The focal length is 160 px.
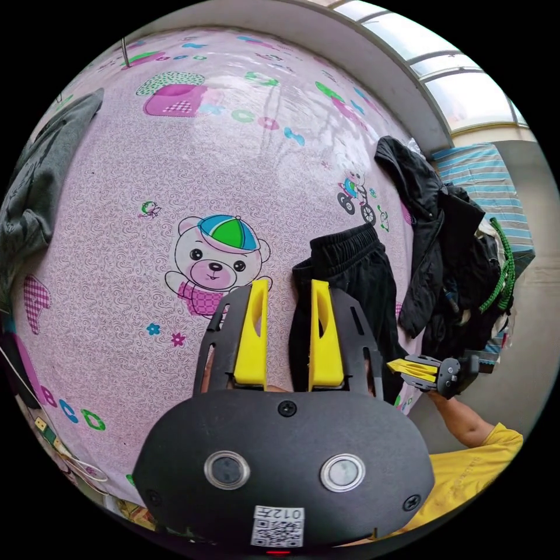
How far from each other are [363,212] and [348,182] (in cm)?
6.7

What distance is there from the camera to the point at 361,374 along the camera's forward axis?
0.198 feet

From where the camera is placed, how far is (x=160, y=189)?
0.131 m

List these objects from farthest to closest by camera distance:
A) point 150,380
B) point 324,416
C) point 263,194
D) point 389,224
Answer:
point 389,224, point 263,194, point 150,380, point 324,416

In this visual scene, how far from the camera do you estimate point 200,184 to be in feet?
0.497

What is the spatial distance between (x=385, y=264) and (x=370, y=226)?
0.071m

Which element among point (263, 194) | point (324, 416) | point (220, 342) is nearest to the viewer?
point (324, 416)

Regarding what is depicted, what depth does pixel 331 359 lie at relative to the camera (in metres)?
0.068

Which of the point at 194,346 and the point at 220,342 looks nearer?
the point at 220,342

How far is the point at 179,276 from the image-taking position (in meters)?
0.145

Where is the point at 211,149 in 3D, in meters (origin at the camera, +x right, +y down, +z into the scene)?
(-0.089, -0.171, 0.154)

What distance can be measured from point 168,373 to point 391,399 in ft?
1.679

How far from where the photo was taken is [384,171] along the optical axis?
14.02 inches

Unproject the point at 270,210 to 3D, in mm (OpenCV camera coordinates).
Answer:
(-14, -91, 190)

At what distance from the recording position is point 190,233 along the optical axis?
0.149 meters

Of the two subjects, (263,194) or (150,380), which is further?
(263,194)

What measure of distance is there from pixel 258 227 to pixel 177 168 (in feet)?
0.405

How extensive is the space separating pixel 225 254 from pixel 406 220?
21.28 inches

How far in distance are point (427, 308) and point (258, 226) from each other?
0.534 meters

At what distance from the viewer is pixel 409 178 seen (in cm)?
36.7

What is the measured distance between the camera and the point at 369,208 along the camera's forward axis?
11.61 inches

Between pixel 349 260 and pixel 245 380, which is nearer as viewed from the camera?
pixel 245 380

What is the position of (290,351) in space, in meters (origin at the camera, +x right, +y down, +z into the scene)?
(0.012, 0.083, 0.194)
